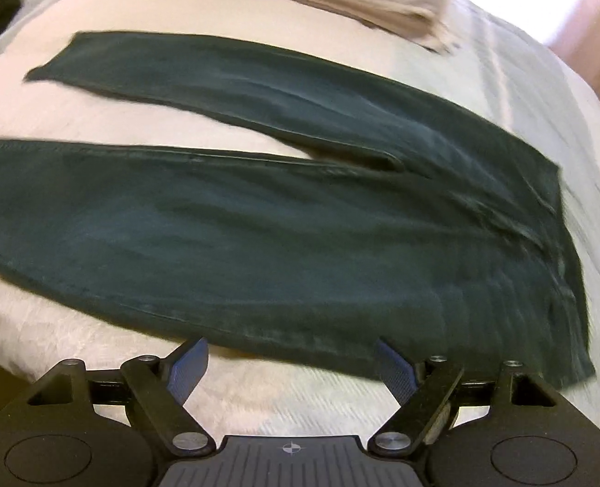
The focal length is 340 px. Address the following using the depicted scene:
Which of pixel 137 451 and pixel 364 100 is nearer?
pixel 137 451

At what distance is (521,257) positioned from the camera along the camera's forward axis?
1.271 ft

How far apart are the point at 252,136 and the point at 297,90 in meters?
0.113

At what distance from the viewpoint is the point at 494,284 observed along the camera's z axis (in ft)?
1.180

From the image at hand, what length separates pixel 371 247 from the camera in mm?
349

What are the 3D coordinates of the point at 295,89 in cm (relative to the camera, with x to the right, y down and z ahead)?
(-0.4, -21.5, 44.1)

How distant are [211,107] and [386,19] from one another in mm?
491

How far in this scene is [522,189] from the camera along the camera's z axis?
0.450m

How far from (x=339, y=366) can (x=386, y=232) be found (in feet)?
0.498

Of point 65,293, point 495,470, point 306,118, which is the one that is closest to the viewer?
point 495,470

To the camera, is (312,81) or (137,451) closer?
(137,451)

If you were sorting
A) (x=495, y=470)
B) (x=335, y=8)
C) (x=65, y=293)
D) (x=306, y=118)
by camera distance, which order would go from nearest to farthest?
(x=495, y=470)
(x=65, y=293)
(x=306, y=118)
(x=335, y=8)

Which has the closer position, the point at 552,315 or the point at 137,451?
the point at 137,451

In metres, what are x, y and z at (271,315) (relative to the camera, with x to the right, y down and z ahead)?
(-0.025, 0.064, 0.299)

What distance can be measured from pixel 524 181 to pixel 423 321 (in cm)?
33.1

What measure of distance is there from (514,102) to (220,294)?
27.97 inches

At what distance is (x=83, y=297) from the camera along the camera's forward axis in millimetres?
267

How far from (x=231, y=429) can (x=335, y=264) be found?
183mm

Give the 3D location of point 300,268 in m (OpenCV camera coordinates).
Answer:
(0.000, 0.024, 0.324)

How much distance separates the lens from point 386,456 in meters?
0.052

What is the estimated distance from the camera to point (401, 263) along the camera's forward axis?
13.79 inches

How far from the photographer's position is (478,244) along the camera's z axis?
1.249 ft

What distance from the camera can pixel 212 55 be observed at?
17.53 inches
